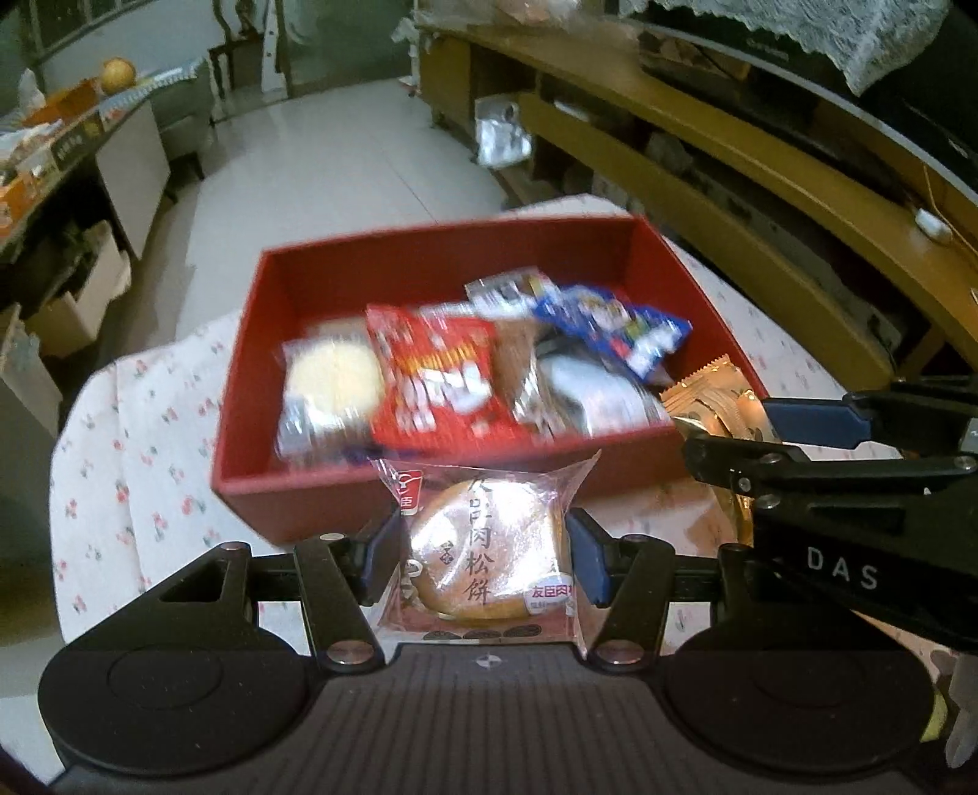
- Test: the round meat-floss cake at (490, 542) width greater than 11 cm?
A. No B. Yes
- A. No
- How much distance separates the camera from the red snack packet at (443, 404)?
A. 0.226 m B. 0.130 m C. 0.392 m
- A. 0.226 m
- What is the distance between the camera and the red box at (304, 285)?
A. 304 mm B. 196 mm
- A. 304 mm
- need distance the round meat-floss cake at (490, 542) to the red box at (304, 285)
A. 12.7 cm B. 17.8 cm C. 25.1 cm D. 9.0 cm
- C. 25.1 cm
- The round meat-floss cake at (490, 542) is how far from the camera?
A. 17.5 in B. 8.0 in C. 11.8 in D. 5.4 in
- D. 5.4 in
